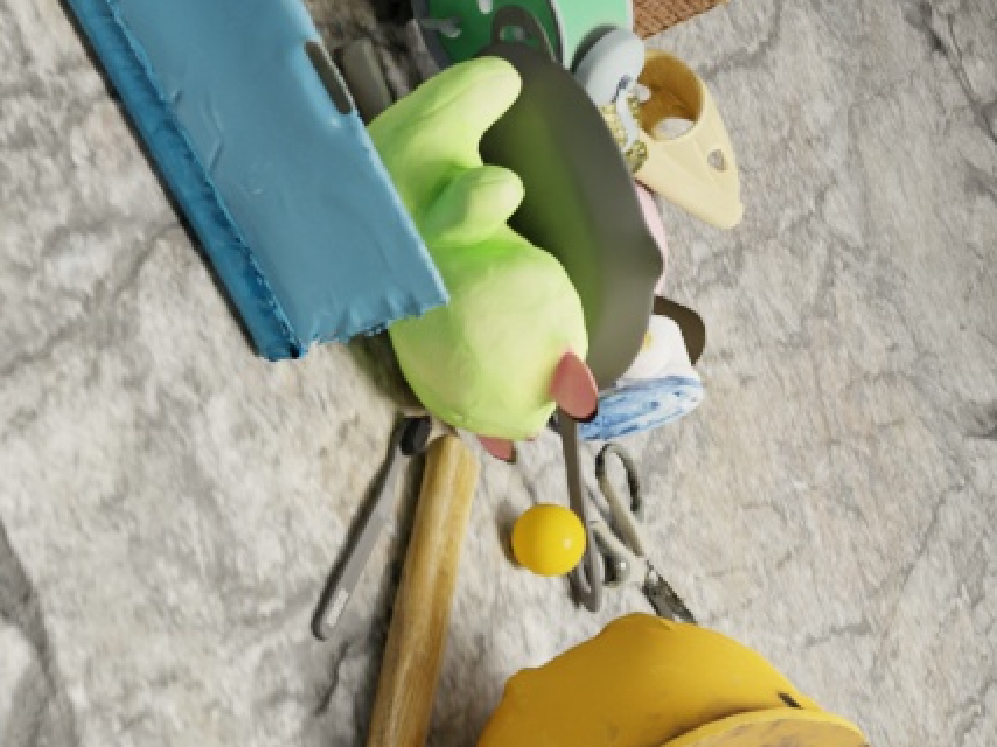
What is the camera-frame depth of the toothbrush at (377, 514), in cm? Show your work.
Opposite edges: (421, 414), (317, 640)
Actual size across the line of sight ≈ 12.2 cm
Apparent size = sqrt((421 - 317)^2 + (640 - 414)^2) = 249 px
Focal length ≈ 2140 px
Depth = focal length * actual size / apparent size = 2140 * 12.2 / 249 = 104.9 cm
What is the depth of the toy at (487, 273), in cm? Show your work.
Opposite edges: (410, 91), (510, 458)
Actual size across the line of sight ≈ 19.5 cm
Apparent size = sqrt((510 - 410)^2 + (458 - 91)^2) = 380 px
Depth = focal length * actual size / apparent size = 2140 * 19.5 / 380 = 109.8 cm
